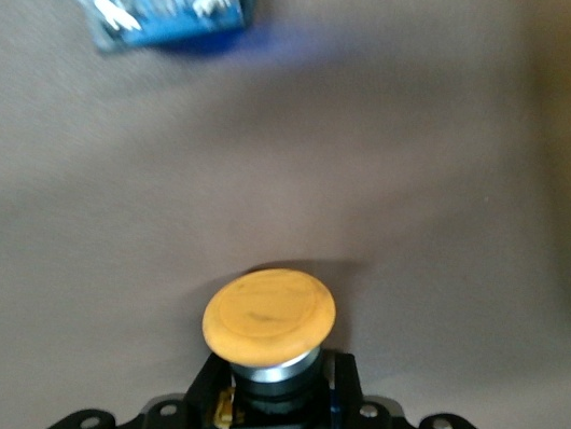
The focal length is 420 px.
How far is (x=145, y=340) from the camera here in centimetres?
15.6

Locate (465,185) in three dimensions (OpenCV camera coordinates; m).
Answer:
(0.057, -0.009, 0.129)

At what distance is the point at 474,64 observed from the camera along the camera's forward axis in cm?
11.6

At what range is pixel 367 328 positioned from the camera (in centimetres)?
15.0

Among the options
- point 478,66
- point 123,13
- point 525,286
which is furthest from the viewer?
point 525,286

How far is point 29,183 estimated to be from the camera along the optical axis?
0.442 ft

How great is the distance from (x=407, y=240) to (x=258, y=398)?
0.07 metres

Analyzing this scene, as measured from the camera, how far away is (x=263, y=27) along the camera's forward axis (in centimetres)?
11.5

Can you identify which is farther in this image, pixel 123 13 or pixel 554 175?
pixel 554 175

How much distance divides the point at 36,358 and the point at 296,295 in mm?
105

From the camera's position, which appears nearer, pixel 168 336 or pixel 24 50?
pixel 24 50

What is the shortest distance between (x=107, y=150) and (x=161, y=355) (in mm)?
78

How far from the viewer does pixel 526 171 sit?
0.13 metres

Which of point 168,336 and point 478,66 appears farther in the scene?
point 168,336

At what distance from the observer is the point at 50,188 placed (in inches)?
5.31

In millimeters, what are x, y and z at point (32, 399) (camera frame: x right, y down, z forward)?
(-100, 73, 168)

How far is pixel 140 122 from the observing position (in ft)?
0.41

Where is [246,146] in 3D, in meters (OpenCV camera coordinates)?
(-0.012, -0.021, 0.128)

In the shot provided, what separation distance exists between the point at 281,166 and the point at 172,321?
0.231 feet

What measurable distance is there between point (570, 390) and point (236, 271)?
5.58 inches

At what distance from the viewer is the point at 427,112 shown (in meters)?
0.12

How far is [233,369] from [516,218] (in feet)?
0.34

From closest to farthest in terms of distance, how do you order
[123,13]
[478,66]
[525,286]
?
1. [123,13]
2. [478,66]
3. [525,286]
